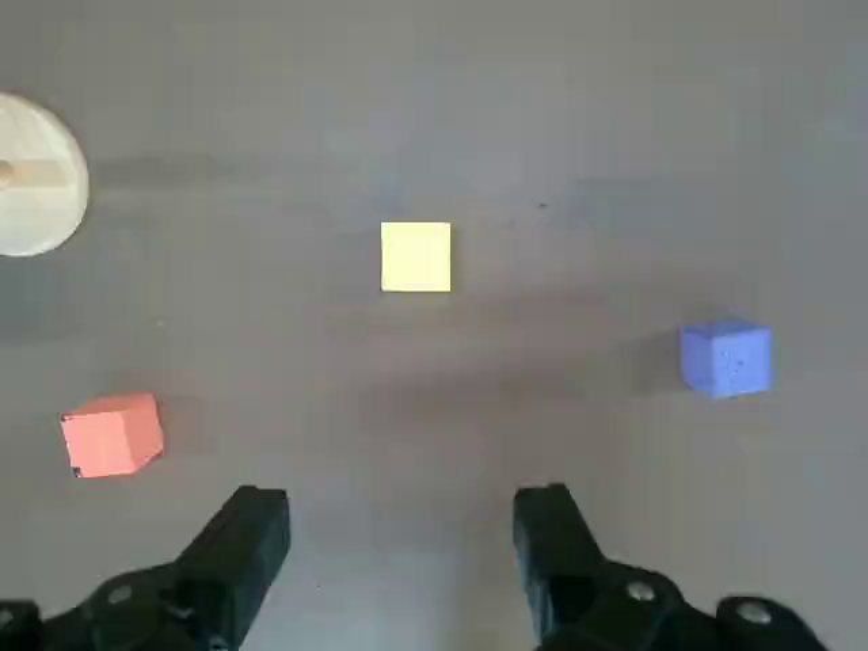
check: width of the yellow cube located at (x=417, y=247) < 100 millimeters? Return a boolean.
True
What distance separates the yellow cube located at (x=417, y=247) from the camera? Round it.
47 centimeters.
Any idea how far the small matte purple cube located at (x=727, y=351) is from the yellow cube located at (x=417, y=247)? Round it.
30 centimeters.
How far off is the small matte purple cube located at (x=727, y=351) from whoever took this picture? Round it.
48 centimeters.
